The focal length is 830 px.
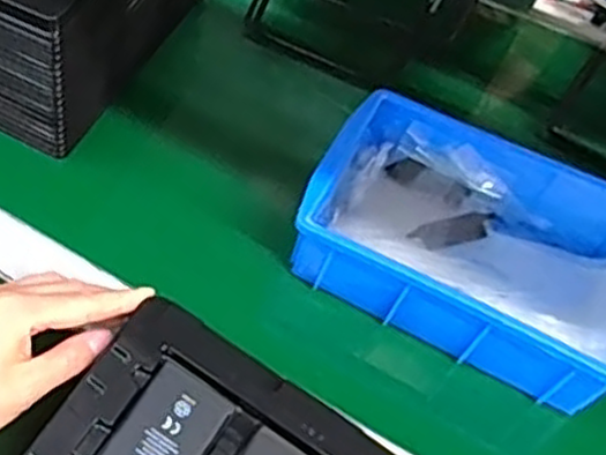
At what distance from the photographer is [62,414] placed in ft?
1.413

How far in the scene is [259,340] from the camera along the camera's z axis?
60.6cm

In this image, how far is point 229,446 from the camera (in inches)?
17.47

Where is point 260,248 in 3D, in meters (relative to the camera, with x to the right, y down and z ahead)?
(-0.034, 0.015, 0.607)

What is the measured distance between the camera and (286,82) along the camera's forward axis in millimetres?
758

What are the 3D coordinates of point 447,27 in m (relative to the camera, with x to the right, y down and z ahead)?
(0.098, -0.149, 0.669)

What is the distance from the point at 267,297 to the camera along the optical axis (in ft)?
1.985

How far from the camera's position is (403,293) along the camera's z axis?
53.5cm

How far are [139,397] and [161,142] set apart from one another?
22.8 cm

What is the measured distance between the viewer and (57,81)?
0.531 meters

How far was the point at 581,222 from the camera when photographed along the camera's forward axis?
2.001ft

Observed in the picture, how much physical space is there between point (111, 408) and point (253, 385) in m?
0.078

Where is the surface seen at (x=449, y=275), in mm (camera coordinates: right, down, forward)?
(85, 30, 574)

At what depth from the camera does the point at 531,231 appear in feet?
2.052

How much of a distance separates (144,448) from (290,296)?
7.78 inches
